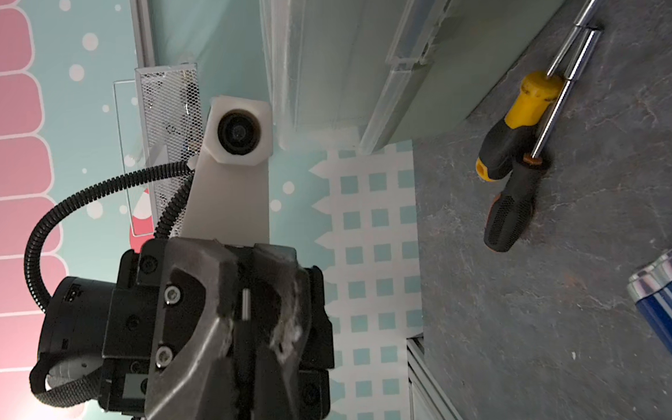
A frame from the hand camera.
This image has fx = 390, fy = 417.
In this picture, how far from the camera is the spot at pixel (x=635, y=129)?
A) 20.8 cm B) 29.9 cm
B
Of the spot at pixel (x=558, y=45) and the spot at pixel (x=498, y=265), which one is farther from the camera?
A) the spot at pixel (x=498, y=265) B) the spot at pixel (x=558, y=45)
A
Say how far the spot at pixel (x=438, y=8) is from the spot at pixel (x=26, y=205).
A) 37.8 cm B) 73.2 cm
B
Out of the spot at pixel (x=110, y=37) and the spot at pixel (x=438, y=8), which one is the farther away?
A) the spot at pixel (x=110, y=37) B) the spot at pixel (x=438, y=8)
A
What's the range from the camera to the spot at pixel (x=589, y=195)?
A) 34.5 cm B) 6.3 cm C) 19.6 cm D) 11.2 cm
A
